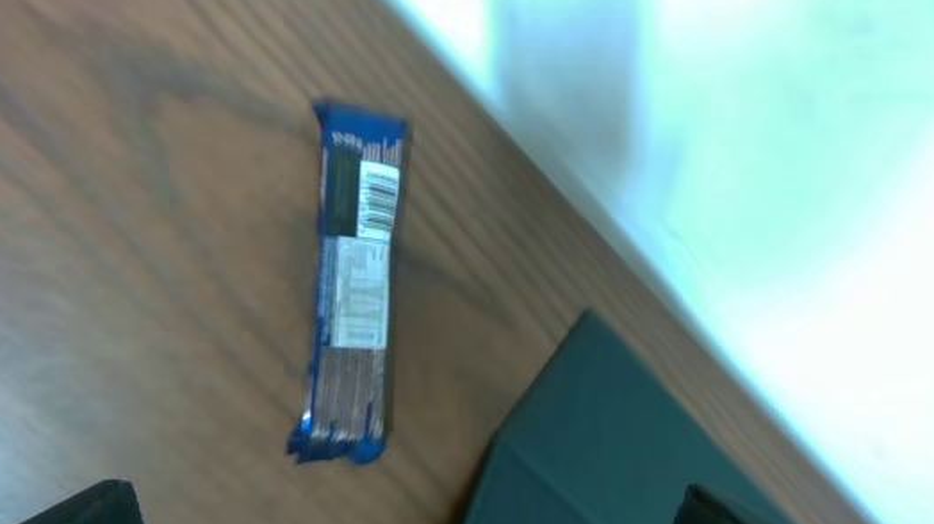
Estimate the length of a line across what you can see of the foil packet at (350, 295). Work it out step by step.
Physical size ≈ 13.6 cm
Opposite edges: (337, 456), (365, 110)
Apparent size = √((365 - 337)² + (456 - 110)²) = 347 px
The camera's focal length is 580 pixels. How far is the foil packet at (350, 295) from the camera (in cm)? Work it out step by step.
Depth = focal length · physical size / apparent size = 580 · 13.6 / 347 = 22.7 cm
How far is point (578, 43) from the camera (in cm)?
26.4
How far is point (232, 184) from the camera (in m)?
0.226
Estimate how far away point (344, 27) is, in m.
0.243
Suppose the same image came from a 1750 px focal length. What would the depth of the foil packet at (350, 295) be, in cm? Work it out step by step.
Depth = focal length · physical size / apparent size = 1750 · 13.6 / 347 = 68.6 cm
